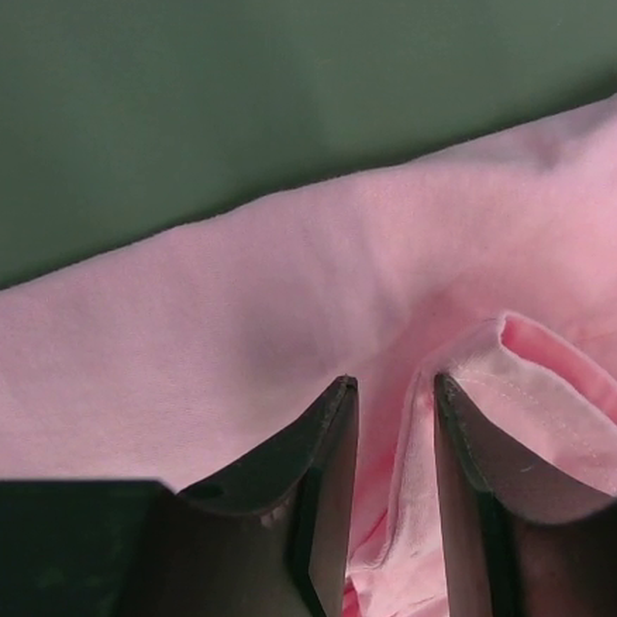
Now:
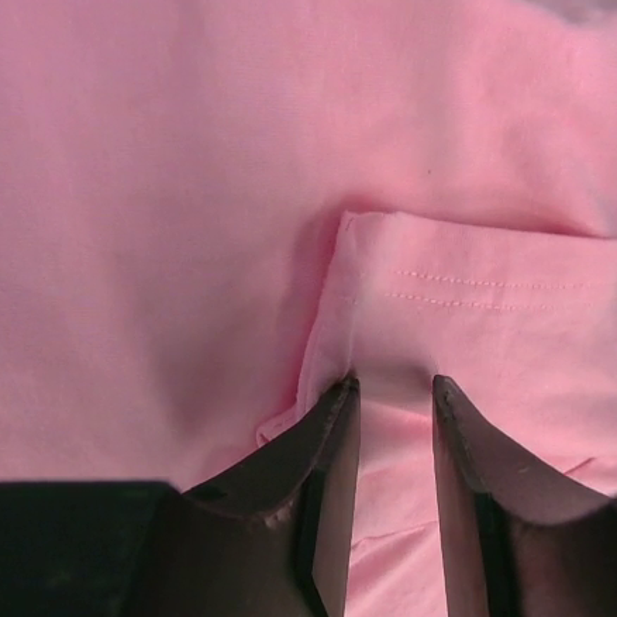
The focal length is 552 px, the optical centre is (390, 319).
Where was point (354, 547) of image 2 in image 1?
[398, 613]
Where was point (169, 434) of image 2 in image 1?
hidden
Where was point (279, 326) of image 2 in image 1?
hidden
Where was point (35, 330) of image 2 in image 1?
hidden
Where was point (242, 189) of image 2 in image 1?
[267, 379]
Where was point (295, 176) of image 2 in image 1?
[308, 361]
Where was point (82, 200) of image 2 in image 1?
[149, 414]
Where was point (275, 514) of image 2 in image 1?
on the gripper
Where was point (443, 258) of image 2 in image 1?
hidden
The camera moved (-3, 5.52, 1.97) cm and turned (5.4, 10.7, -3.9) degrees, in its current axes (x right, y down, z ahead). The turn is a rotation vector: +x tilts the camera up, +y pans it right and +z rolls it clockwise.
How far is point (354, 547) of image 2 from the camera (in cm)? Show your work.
In image 1: (398, 613)
Lens distortion: small
With the camera's turn undone = (398, 613) rotated by (-5.4, -10.7, 3.9) degrees = (268, 686)
Disparity in y = 686 − 547 = 139 px
Pixels from centre = 686 − 319 = 367 px
Depth = (focal length × move down − pixels from centre × move ahead) ÷ disparity = (552 × 5.52 − 367 × 1.97) ÷ 139 = (3047.04 − 722.99) ÷ 139 = 2324.05 ÷ 139 = 16.7 cm
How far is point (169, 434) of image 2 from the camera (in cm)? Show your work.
In image 1: hidden, so can't triangulate
Estimated depth ≈ 12.7 cm
